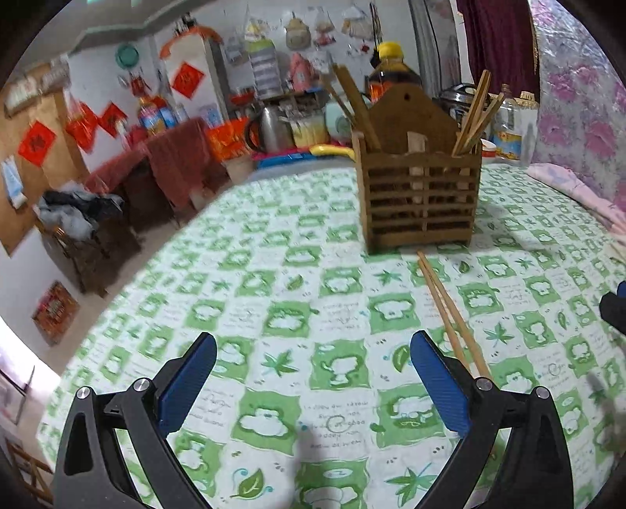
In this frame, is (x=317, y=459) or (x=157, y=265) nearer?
(x=317, y=459)

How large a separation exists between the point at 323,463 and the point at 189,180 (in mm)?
1962

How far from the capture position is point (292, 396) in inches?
5.95

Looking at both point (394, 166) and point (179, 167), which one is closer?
point (394, 166)

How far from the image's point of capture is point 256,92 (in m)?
1.680

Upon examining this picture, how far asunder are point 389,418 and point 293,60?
2302mm

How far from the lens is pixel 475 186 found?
0.220 meters

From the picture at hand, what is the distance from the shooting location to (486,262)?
23.0 cm

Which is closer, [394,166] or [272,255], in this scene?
[394,166]

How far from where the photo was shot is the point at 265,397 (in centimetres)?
15.2

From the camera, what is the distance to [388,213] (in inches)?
9.90

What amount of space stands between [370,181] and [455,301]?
14.4 centimetres

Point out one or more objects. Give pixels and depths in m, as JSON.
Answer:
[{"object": "green-and-white tablecloth", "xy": [274, 298], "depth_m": 0.238}, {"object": "wooden holder", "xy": [421, 196], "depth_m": 0.234}]

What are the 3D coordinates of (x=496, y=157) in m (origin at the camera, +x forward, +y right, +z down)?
(0.544, 0.583, -0.350)

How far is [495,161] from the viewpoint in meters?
0.535

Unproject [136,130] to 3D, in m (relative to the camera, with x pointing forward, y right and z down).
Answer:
(1.066, -1.167, -0.895)

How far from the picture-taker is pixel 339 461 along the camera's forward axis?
109 millimetres

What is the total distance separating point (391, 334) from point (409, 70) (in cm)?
32.1
